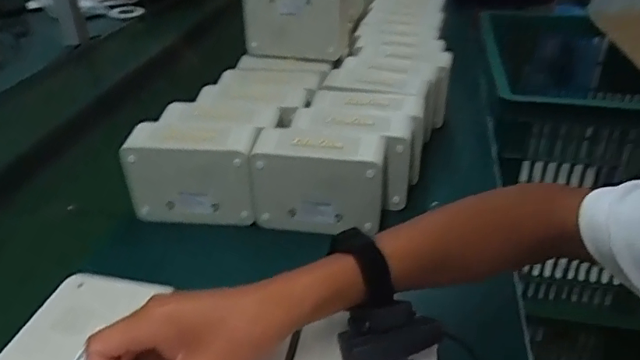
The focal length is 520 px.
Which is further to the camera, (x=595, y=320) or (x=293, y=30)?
(x=595, y=320)

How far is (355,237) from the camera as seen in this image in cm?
37.8

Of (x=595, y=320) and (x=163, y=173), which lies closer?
(x=163, y=173)

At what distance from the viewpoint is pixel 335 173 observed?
530 mm

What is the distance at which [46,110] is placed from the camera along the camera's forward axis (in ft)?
3.610

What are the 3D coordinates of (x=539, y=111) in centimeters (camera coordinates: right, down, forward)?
(30.5, -9.4, 71.9)

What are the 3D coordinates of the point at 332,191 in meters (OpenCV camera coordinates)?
(0.013, 0.012, 0.544)

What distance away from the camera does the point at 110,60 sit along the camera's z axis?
3.859 ft

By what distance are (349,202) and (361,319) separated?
0.200 m

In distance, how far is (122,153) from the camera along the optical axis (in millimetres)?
550

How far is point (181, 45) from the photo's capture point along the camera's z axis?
1.393 m

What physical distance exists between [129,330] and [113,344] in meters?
0.013

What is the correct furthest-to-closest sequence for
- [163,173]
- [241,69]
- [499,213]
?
[241,69]
[163,173]
[499,213]

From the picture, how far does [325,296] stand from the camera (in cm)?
35.1

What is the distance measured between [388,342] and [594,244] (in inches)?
6.30

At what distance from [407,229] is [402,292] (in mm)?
47

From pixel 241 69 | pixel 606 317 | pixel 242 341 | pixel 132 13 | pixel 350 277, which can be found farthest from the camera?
pixel 132 13

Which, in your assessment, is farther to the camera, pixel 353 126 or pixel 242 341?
pixel 353 126

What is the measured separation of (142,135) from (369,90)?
0.908ft

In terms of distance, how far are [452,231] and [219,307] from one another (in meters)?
0.188

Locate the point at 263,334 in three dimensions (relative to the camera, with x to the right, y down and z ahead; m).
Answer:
(-0.036, 0.099, 0.334)

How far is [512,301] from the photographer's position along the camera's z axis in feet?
1.332

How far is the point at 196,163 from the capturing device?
548mm
